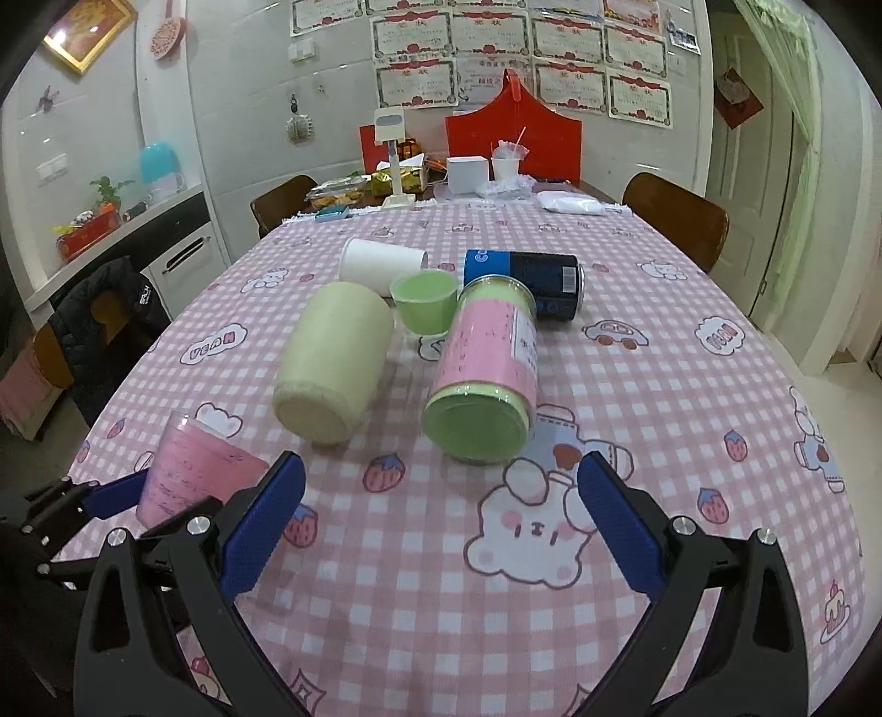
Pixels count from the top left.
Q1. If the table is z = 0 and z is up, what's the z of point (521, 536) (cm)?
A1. 0.0

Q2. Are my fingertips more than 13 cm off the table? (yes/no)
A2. No.

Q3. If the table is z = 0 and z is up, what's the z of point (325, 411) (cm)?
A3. 4.4

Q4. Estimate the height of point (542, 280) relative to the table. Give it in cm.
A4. 5.1

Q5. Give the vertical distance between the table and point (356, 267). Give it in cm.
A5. 4.8

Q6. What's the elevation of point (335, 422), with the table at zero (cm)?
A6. 3.5

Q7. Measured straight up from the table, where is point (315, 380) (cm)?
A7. 6.2

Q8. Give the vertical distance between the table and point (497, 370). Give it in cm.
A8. 6.5

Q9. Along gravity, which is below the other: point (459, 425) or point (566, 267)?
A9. point (459, 425)

